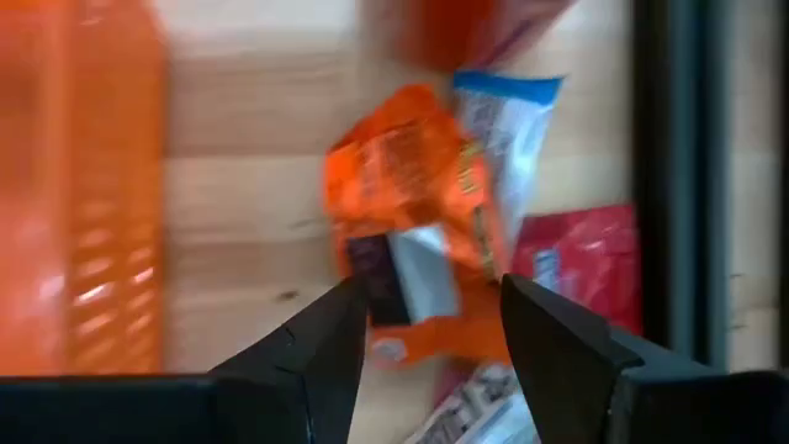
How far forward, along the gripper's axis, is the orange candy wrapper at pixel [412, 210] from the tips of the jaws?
It's 1.3 centimetres.
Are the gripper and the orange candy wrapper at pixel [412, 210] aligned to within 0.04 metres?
yes
